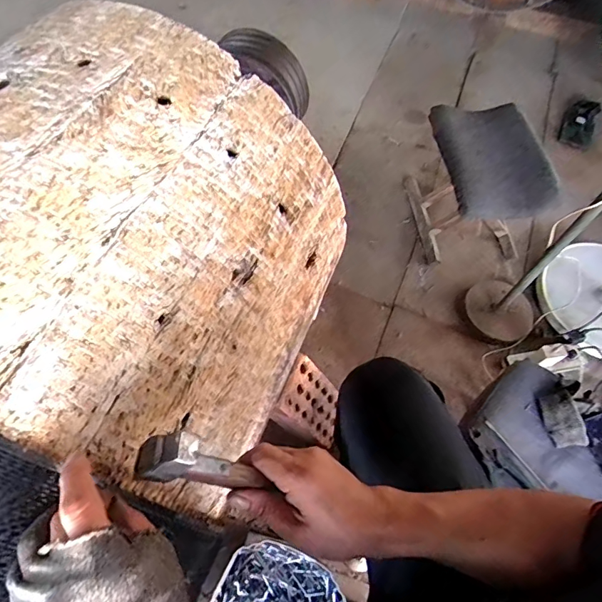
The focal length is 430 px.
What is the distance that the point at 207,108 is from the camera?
1.530 ft

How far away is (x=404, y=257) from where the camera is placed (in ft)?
3.826

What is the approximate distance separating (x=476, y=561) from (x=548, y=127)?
54.33 inches

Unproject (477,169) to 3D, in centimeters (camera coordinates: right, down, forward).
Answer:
(38.0, -28.3, 93.4)

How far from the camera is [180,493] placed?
0.403 metres

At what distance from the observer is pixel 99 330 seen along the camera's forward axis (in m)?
0.361

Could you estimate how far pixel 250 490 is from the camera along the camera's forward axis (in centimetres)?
36.3

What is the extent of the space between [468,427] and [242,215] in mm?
528

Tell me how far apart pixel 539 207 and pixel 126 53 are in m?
0.881

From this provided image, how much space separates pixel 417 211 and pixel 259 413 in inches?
33.50

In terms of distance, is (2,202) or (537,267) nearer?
(2,202)

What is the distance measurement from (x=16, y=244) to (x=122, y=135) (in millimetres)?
142

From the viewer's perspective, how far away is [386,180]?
1.279 m

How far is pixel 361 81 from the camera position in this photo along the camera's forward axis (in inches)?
56.67

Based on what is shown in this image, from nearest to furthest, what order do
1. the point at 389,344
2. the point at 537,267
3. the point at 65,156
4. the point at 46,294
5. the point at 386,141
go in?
the point at 46,294 → the point at 65,156 → the point at 537,267 → the point at 389,344 → the point at 386,141

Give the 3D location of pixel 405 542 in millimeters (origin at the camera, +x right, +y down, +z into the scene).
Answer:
(88, 203, 364)

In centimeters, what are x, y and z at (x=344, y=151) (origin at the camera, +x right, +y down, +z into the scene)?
(13.1, -45.3, 131.6)

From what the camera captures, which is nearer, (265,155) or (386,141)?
(265,155)

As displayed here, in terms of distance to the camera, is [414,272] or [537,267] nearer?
[537,267]

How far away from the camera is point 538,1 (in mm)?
1463

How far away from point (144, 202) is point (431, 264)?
0.884m

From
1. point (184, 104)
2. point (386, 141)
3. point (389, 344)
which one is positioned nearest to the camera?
point (184, 104)

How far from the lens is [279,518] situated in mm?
356
